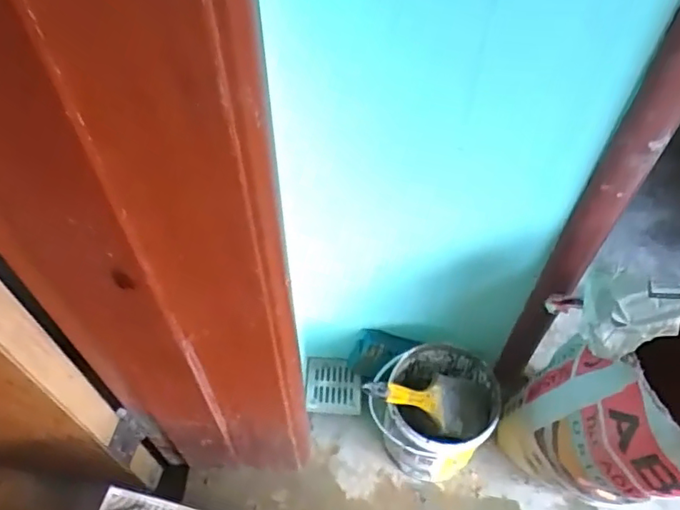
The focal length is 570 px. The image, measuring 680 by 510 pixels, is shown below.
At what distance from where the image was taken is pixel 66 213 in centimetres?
45.6

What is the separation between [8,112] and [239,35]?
0.17 metres

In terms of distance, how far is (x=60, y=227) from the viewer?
0.47 m

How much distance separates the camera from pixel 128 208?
444 mm

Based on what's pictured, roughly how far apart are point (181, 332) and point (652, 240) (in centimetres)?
112.8

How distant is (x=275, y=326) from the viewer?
590mm

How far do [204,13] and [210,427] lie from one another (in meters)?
0.65

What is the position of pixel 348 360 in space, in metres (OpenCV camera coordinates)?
(0.016, 0.199, 1.071)

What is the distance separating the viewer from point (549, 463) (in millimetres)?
832

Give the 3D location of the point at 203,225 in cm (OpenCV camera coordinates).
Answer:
(-10.8, -2.3, 45.2)

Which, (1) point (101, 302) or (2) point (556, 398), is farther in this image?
(2) point (556, 398)

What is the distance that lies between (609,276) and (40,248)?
0.58 m

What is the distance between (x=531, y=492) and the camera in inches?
38.30

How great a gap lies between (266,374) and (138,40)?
16.88 inches

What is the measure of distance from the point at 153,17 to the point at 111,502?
574 millimetres

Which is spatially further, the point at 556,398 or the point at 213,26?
the point at 556,398

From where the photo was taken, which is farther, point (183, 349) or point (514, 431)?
point (514, 431)

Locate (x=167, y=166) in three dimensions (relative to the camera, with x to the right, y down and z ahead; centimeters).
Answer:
(-12.2, -6.2, 40.5)

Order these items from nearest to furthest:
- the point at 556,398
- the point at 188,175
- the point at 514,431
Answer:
the point at 188,175 < the point at 556,398 < the point at 514,431

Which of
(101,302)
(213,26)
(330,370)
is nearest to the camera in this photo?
(213,26)

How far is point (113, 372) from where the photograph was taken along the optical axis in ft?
2.33

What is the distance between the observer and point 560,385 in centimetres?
80.2

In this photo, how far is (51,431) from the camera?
2.575ft
